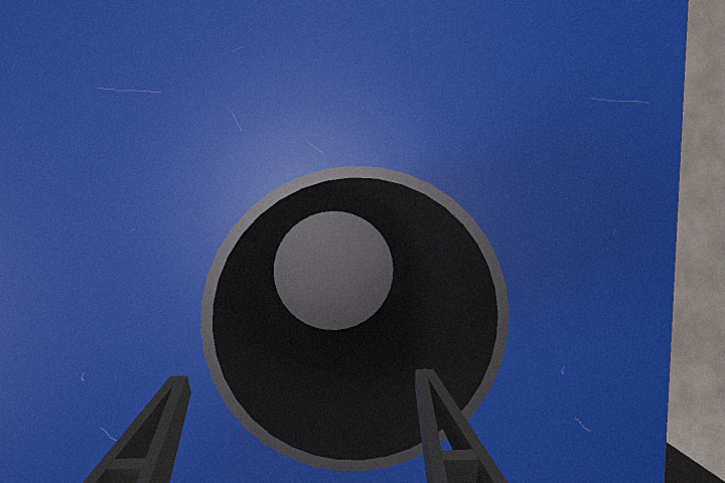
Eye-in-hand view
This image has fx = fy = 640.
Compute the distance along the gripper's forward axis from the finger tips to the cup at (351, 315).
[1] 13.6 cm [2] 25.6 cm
1

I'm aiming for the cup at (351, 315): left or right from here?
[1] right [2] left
1

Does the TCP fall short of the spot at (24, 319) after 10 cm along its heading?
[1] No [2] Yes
2

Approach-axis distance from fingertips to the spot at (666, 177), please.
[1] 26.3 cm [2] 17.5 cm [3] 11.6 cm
2

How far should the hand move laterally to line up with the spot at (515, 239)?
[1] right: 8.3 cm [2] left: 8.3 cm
1

